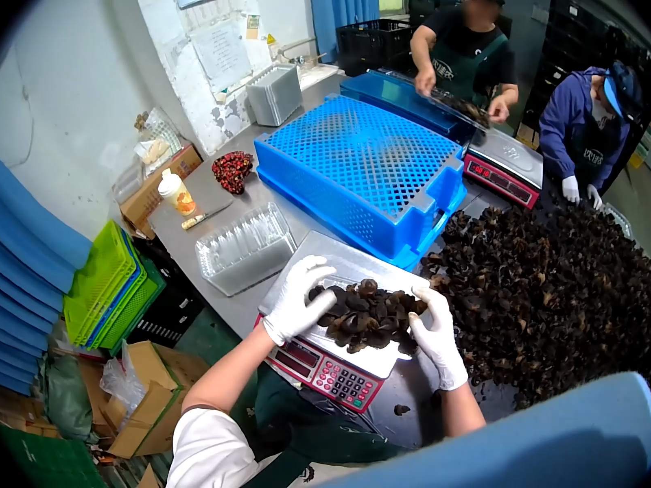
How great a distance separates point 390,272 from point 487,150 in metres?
0.58

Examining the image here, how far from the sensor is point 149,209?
0.91m

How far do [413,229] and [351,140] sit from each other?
296 millimetres

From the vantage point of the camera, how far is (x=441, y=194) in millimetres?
621

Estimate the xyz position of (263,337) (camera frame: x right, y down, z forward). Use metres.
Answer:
(-0.095, 0.140, 0.353)

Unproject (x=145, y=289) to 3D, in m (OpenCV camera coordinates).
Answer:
(-0.896, 0.221, 0.992)

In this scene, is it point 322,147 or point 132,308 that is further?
point 132,308

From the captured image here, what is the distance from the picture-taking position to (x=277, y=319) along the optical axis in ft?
1.20

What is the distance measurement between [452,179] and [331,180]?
311 mm

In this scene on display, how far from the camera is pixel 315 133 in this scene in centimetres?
67.2

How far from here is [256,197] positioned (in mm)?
808

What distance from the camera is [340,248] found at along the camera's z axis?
54.1cm

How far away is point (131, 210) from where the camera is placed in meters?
0.86

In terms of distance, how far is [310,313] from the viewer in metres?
0.37

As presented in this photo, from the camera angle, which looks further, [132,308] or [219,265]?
[132,308]

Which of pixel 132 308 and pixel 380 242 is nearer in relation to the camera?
pixel 380 242

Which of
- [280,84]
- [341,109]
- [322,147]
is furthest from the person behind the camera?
[280,84]

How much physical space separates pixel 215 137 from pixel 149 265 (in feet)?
2.70

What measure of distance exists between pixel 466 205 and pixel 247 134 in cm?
94.3

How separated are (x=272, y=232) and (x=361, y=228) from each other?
0.21m

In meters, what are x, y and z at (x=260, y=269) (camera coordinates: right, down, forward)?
(-0.158, 0.062, 0.593)

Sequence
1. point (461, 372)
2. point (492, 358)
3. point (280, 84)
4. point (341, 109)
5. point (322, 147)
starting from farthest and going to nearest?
point (280, 84) → point (341, 109) → point (322, 147) → point (492, 358) → point (461, 372)

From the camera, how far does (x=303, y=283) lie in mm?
380
